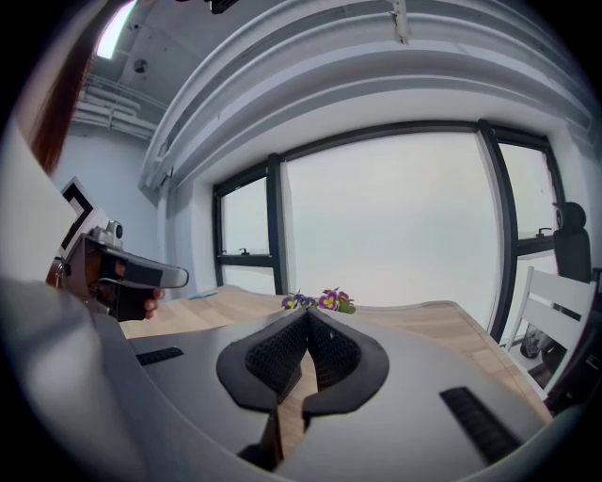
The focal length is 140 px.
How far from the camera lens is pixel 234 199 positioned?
4.580ft

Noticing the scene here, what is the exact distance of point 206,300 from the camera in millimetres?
668

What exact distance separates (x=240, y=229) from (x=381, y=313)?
137.5 cm

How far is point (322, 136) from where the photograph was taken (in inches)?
36.00

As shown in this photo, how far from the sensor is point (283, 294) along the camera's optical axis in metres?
1.05

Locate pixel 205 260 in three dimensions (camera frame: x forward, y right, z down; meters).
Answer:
(1.365, -1.119, 0.234)

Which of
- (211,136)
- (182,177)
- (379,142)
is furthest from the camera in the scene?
(182,177)

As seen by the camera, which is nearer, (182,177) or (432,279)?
(432,279)

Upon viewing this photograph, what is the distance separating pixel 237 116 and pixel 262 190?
2.145 ft

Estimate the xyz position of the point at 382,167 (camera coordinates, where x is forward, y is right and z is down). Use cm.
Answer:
(81.9, 50.1, -47.9)

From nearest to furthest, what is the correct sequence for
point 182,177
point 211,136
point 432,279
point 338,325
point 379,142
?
point 338,325
point 432,279
point 379,142
point 211,136
point 182,177

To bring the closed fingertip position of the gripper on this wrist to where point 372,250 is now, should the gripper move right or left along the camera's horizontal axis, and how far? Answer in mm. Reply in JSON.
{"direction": "right", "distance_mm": 426}

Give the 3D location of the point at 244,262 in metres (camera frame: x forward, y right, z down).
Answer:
(1.299, -0.608, 0.223)

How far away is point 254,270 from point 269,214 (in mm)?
551

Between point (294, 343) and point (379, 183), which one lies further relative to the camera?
point (379, 183)

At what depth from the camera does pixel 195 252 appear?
1268 mm

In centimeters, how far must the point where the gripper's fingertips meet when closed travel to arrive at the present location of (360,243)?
86.7

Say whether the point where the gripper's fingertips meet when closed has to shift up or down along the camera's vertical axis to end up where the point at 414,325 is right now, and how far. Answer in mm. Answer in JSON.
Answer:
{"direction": "down", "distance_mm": 223}

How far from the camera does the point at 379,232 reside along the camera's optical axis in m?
0.84

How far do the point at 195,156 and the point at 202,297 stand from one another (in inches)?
58.16

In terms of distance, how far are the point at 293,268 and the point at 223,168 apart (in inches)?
46.06

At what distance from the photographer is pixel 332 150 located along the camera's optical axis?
96.4 cm

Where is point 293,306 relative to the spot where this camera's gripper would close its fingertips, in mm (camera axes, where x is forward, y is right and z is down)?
(253, -30, 128)

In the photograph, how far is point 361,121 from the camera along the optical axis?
2.428ft

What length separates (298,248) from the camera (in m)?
1.10

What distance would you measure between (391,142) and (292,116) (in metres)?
0.68
